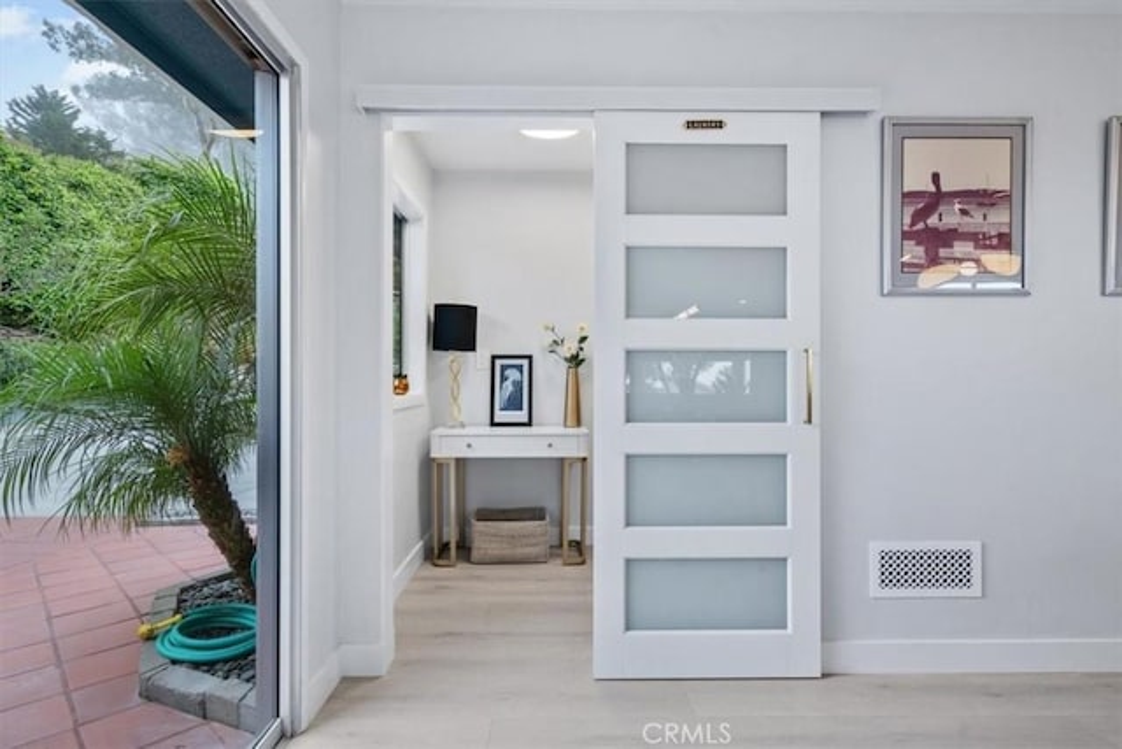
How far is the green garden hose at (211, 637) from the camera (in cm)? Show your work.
Edge pixels: (153, 641), (257, 628)
Actual span ≈ 31.0 cm
Apparent span = √((257 − 153)² + (641 − 628)²) = 105 px
Focal length ≈ 640 px
Depth = focal length × actual span / apparent span = 640 × 31.0 / 105 = 189.0 cm
